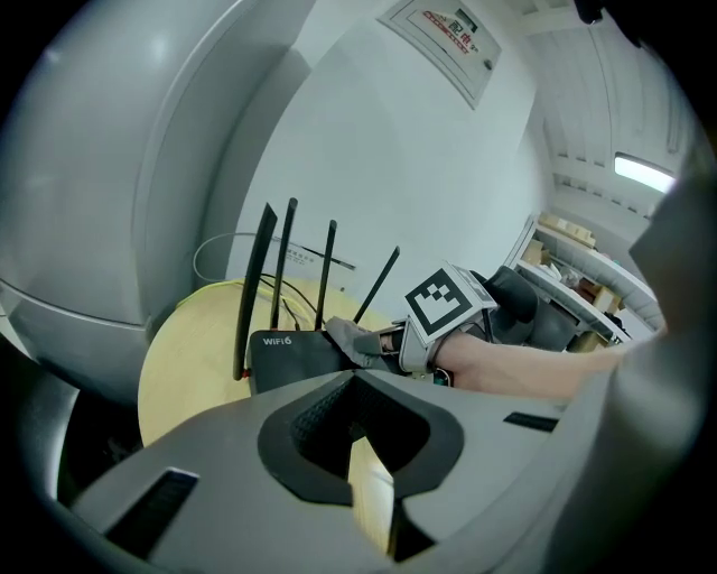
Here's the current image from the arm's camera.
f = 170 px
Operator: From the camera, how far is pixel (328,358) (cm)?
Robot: Around 24.3cm.
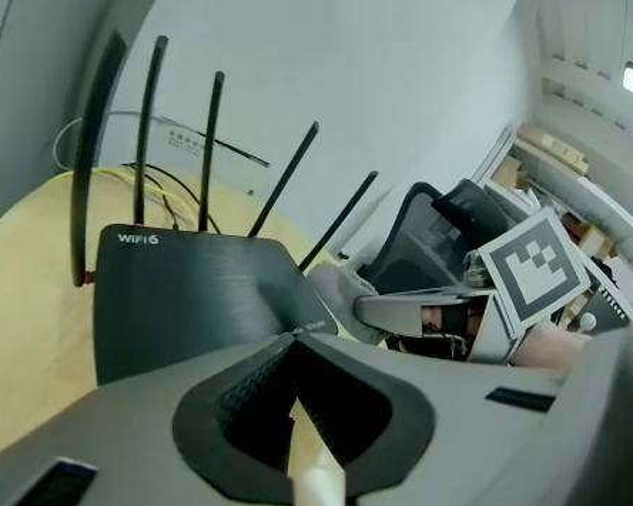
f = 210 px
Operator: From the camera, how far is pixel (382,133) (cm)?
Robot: Around 62.7cm.
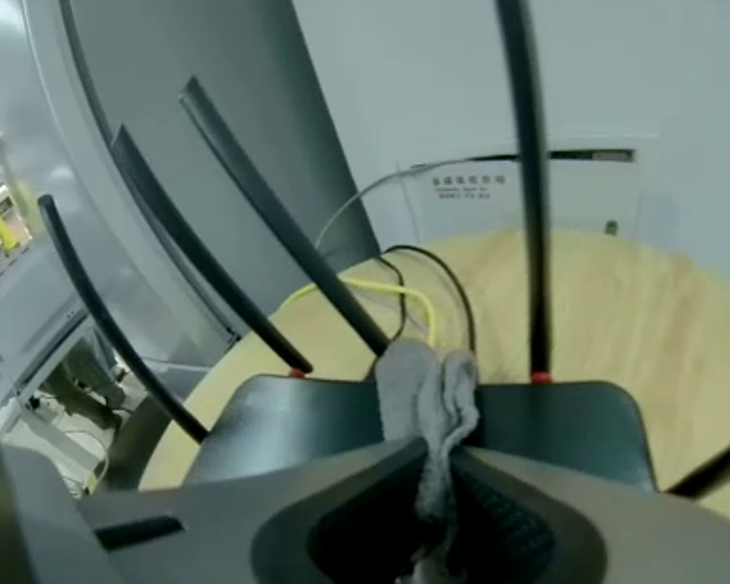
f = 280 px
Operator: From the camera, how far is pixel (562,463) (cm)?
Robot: Around 8.6cm.
